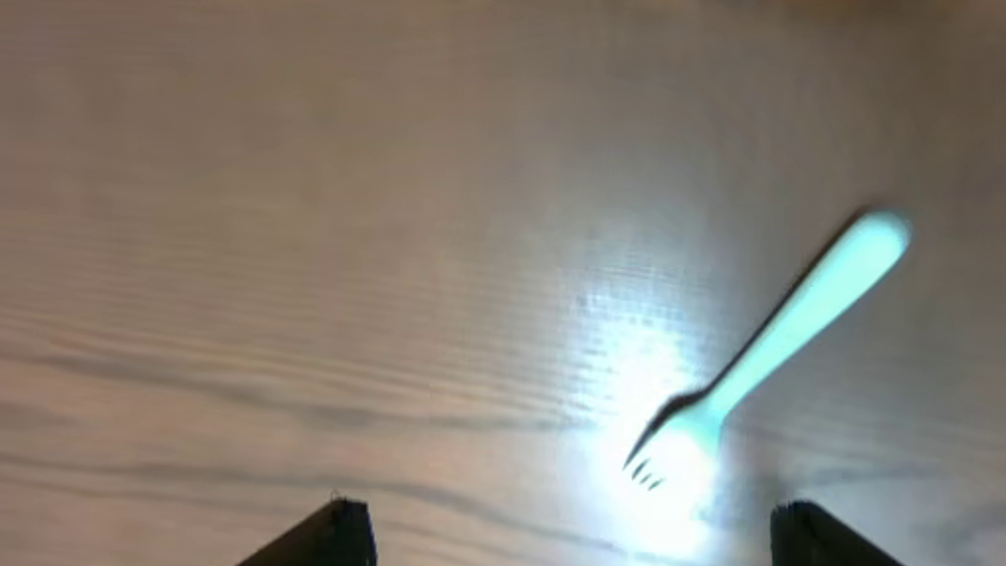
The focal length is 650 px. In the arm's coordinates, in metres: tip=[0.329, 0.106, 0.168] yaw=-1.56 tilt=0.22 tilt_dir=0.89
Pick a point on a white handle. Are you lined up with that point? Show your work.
White handle: at (870, 246)
Where the gripper would land: (633, 254)
Offset right in the picture ≈ 0.090 m
Offset up in the picture ≈ 0.010 m
Picture right, in the arm's axes = (cos(yaw), sin(yaw)) = (cos(-1.56), sin(-1.56)) = (0.011, -1.000)
Picture up, in the arm's axes = (-sin(yaw), cos(yaw)) = (1.000, 0.011)
Move = offset right · picture right + offset up · picture up = 0.090 · (0.011, -1.000) + 0.010 · (1.000, 0.011) = (0.011, -0.090) m
Target = tip + move = (0.329, 0.106) + (0.011, -0.090) = (0.340, 0.016) m
Length of the move = √(0.011² + (-0.090)²) = 0.091 m
Lined up (within 0.02 m)? 0.091 ≥ 0.02, so no
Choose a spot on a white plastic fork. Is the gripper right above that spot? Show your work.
White plastic fork: at (678, 446)
Where the gripper would land: (633, 254)
Offset right in the picture ≈ 0.024 m
Offset up in the picture ≈ -0.081 m
Picture right, in the arm's axes = (cos(yaw), sin(yaw)) = (cos(-1.56), sin(-1.56)) = (0.011, -1.000)
Picture up, in the arm's axes = (-sin(yaw), cos(yaw)) = (1.000, 0.011)
Move = offset right · picture right + offset up · picture up = 0.024 · (0.011, -1.000) + (-0.081) · (1.000, 0.011) = (-0.081, -0.025) m
Target = tip + move = (0.329, 0.106) + (-0.081, -0.025) = (0.248, 0.081) m
Length of the move = √((-0.081)² + (-0.025)²) = 0.085 m
Lined up (within 0.02 m)? 0.085 ≥ 0.02, so no
